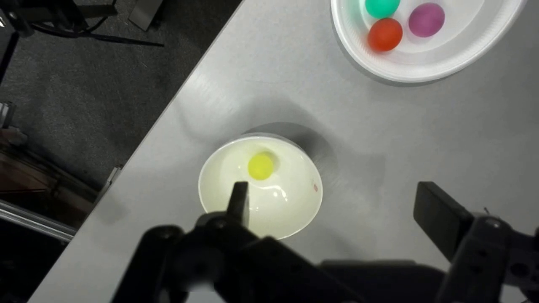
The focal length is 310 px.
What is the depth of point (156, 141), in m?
0.490
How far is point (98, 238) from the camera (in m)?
0.593
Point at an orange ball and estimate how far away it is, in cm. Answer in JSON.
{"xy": [385, 34], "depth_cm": 37.4}
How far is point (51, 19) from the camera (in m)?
0.402
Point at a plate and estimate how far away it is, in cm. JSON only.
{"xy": [446, 63], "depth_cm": 39.8}
